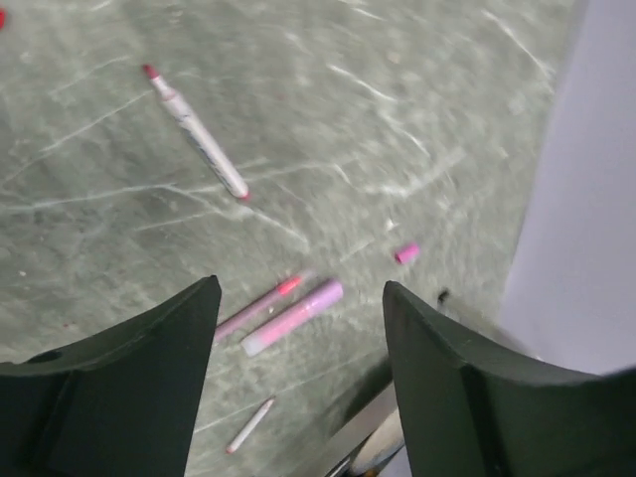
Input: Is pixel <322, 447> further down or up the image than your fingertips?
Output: Pixel <322, 447> is further down in the image.
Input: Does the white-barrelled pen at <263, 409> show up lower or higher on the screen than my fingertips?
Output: In the picture, the white-barrelled pen at <263, 409> appears lower than the fingertips.
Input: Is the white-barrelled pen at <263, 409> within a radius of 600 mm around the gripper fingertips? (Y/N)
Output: Y
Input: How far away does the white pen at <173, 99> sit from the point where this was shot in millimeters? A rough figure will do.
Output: The picture puts the white pen at <173, 99> at a depth of 237 mm.
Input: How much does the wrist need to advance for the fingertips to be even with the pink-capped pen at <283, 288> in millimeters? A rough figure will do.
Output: The along-axis distance from the fingertips to the pink-capped pen at <283, 288> works out to 120 mm.
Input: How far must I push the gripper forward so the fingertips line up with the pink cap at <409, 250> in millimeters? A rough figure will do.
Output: The approach depth from the fingertips to the pink cap at <409, 250> is about 213 mm.
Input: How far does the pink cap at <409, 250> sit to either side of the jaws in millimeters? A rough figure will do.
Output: Lining my fingers up with the pink cap at <409, 250> takes a sideways move of 117 mm to the right.
